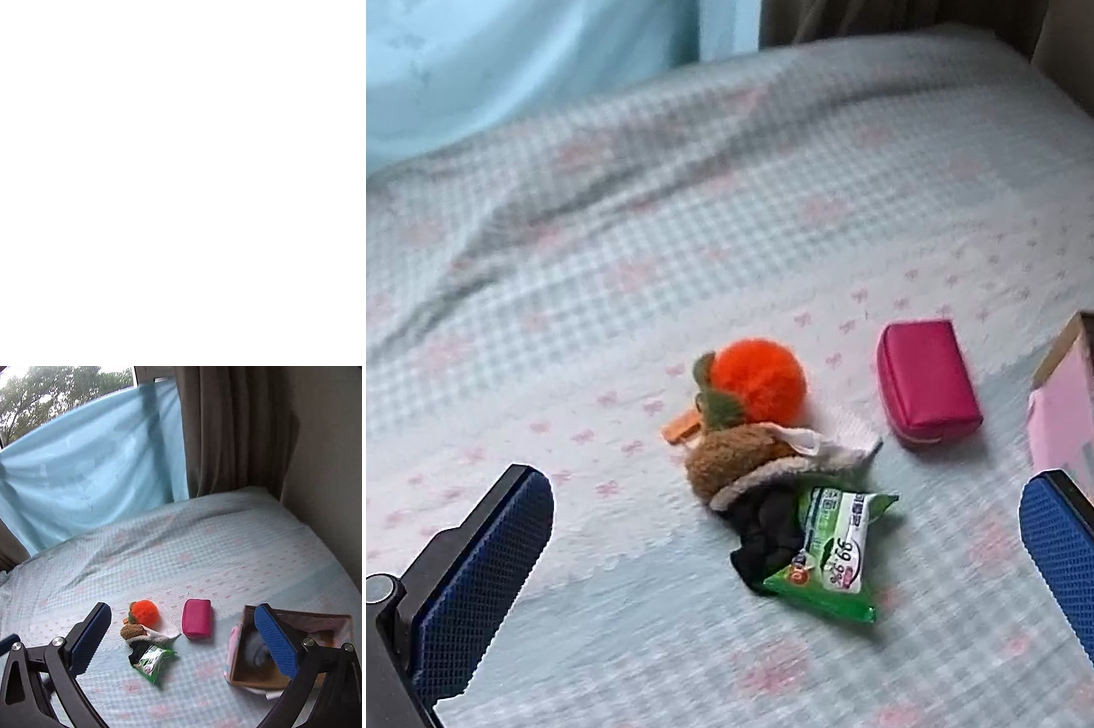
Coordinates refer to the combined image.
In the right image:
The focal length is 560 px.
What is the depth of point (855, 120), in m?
0.663
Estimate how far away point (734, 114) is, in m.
0.612
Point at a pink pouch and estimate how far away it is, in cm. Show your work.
Pixel: (926, 382)
Endpoints: (902, 321), (943, 443)
Span in pixels = sqrt((943 - 902)^2 + (443 - 321)^2) = 129 px
Real span ≈ 10.4 cm
Depth = focal length * real span / span in pixels = 560 * 10.4 / 129 = 45.1 cm
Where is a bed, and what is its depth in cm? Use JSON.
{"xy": [517, 304], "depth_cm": 47.8}
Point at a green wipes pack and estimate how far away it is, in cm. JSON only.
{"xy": [838, 552], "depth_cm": 33.3}
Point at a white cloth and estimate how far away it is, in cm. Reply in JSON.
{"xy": [834, 446], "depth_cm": 37.9}
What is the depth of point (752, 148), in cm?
61.2
